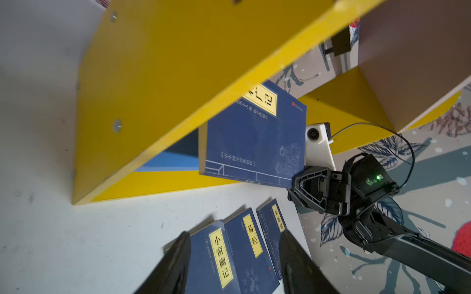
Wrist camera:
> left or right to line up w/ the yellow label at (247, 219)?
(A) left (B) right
(B) right
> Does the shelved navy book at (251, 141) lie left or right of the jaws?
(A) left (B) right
(B) right
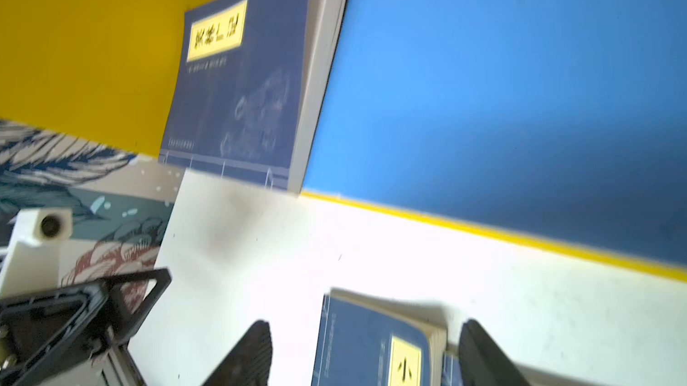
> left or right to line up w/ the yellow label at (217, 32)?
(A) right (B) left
(B) left
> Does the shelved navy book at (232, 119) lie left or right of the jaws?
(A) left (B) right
(A) left
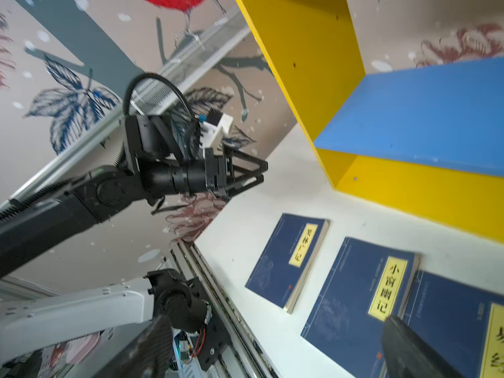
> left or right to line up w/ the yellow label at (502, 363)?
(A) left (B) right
(B) right
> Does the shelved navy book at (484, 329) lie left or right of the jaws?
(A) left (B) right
(B) right
